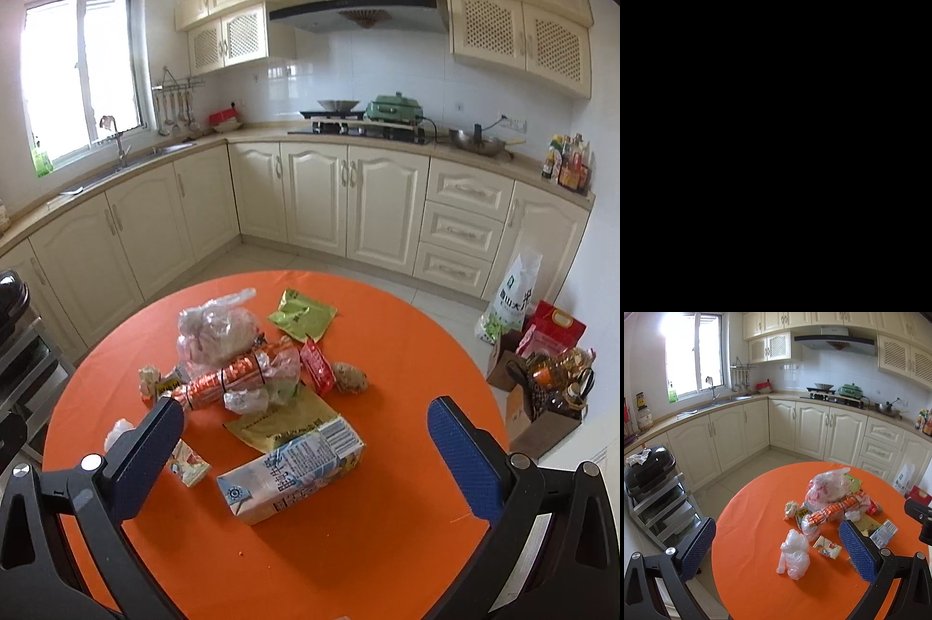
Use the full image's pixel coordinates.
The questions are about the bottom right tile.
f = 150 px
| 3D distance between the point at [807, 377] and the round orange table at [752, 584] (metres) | 2.33 |
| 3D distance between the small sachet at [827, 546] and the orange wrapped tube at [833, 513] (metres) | 0.08 |
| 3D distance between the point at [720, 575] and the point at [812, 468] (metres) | 0.50 |
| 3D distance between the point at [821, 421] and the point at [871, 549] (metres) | 1.67 |
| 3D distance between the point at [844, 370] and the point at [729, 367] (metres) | 1.56 |
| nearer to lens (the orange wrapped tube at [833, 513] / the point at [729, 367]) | orange wrapped tube at [833, 513] |
